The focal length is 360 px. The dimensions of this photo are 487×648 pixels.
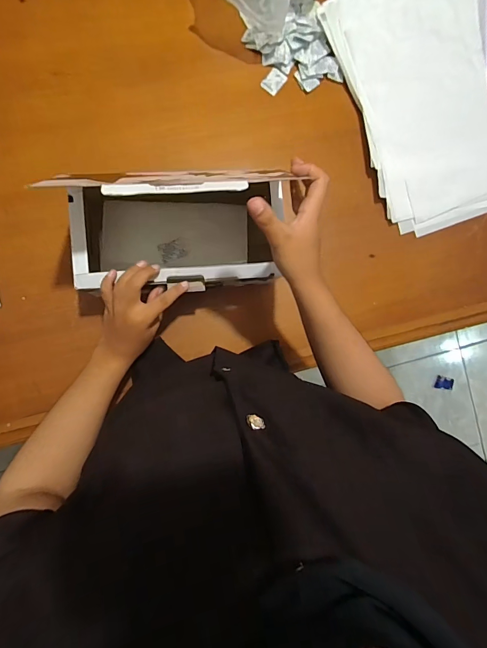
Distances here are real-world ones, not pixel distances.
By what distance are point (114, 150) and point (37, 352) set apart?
0.35 m

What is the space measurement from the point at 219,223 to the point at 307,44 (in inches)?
13.27

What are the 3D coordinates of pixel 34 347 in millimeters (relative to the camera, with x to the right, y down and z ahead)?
(-314, 35, 540)

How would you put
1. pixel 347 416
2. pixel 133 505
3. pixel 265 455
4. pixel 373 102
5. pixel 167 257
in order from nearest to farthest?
pixel 133 505
pixel 265 455
pixel 347 416
pixel 167 257
pixel 373 102

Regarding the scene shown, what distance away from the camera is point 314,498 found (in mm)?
228

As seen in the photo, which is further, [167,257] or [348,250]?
[348,250]

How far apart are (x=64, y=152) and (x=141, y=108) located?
0.14m

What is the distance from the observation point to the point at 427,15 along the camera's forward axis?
0.61m

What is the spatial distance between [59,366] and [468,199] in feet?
2.42

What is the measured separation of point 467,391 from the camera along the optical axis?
1439mm

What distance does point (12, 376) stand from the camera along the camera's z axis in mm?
531

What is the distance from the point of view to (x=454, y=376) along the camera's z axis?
4.623ft

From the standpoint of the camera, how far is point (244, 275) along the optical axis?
0.48m

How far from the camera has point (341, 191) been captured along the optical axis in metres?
0.61

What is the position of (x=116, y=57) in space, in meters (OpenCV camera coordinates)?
(-0.200, -0.422, 0.567)

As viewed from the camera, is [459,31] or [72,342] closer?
[72,342]

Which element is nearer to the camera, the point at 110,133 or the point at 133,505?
the point at 133,505

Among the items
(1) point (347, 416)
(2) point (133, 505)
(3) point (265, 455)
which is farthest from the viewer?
(1) point (347, 416)

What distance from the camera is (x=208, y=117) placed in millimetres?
603

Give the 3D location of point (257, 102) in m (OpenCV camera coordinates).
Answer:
(0.023, -0.371, 0.600)

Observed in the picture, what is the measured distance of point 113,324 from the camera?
0.46m

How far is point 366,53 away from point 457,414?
1.31m

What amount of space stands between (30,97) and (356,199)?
53.9cm
